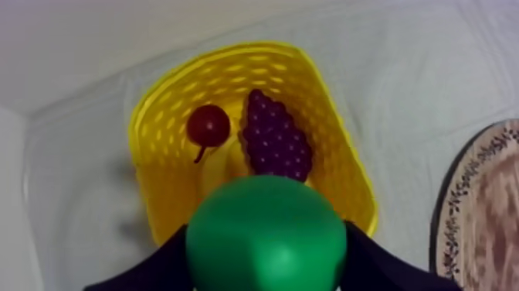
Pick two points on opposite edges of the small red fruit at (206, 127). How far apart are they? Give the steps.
Real size ≈ 5.3 cm
Endpoints: (190, 140), (225, 114)
Size in pixels = √((225 − 190)² + (140 − 114)²) = 44 px
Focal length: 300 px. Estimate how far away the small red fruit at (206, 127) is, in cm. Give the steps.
Depth = focal length × real size ÷ size in pixels = 300 × 5.3 ÷ 44 = 36.1 cm
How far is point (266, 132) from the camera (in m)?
0.322
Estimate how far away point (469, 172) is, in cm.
32.7
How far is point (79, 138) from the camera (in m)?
0.425
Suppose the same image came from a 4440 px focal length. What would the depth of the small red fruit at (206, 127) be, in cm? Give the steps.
Depth = focal length × real size ÷ size in pixels = 4440 × 5.3 ÷ 44 = 534.8 cm
